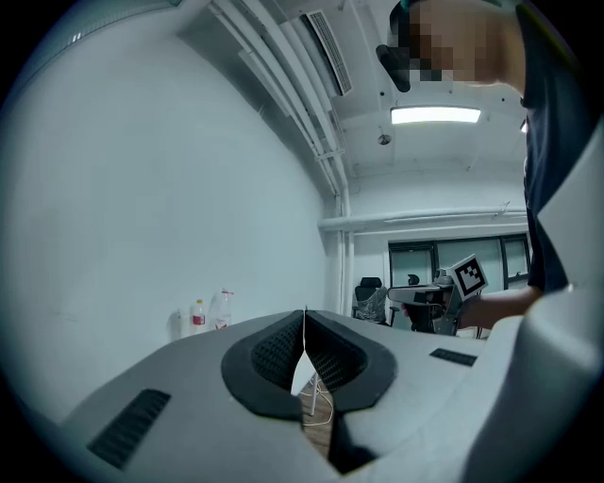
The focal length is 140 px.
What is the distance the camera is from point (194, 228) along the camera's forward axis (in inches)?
26.33

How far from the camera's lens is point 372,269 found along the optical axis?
228.3 cm

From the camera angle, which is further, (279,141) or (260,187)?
(279,141)

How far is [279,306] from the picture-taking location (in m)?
1.315

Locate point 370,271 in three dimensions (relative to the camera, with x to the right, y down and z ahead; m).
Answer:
(1.156, 0.520, 2.289)

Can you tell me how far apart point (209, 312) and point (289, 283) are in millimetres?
899

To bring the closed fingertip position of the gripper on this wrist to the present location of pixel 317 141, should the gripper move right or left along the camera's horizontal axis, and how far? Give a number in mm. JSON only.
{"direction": "right", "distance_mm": 173}

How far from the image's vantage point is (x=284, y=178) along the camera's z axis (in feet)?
5.025

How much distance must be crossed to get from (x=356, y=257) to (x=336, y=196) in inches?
46.43

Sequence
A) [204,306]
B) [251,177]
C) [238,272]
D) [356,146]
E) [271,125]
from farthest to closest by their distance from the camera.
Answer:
1. [356,146]
2. [271,125]
3. [251,177]
4. [238,272]
5. [204,306]

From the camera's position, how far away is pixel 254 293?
1041mm

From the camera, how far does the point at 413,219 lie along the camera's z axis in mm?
1804

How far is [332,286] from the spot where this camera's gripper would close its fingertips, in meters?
2.532

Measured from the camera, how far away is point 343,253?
240.5 centimetres

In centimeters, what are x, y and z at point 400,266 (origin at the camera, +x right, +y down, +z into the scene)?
(180.8, 47.3, 232.6)

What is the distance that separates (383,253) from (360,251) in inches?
16.32

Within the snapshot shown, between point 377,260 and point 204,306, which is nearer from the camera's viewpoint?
point 204,306

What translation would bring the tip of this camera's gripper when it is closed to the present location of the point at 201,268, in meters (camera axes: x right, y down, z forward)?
(-0.575, 0.099, 0.580)

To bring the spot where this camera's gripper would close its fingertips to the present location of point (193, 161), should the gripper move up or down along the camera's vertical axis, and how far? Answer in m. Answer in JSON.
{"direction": "up", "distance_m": 0.513}

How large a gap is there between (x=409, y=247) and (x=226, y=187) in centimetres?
290.7

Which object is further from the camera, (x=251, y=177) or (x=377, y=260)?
(x=377, y=260)

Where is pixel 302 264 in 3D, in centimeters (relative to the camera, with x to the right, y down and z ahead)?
(-0.9, 30.0, 179.0)

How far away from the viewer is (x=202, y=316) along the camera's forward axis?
23.01 inches

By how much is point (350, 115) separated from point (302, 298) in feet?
8.479

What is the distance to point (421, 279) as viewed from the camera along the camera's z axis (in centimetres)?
211.9

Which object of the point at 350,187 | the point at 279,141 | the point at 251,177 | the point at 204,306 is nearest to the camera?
the point at 204,306

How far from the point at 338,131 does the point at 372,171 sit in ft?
3.943
